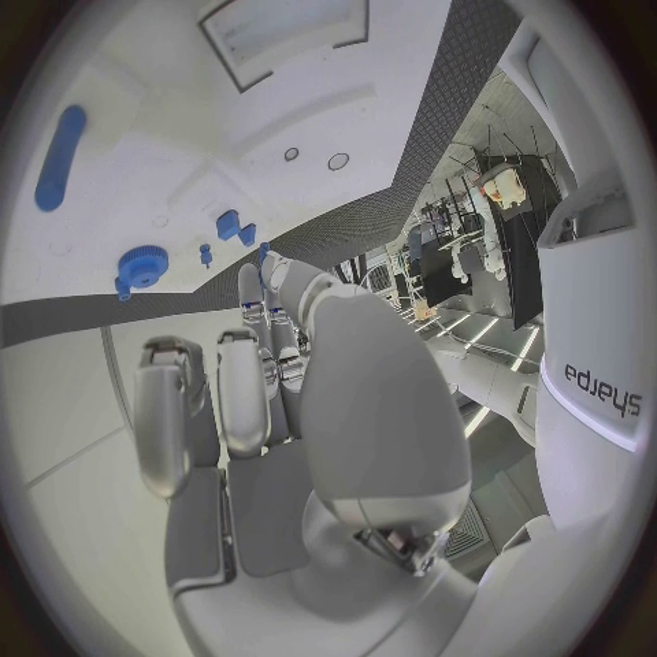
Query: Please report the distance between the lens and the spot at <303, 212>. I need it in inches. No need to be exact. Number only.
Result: 9
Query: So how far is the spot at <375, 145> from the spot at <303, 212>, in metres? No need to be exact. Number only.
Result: 0.11
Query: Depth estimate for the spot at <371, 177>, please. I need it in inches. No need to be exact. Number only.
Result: 8
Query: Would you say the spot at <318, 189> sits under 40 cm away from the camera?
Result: Yes
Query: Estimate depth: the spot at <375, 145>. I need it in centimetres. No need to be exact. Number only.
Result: 15
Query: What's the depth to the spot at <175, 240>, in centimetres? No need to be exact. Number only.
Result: 15
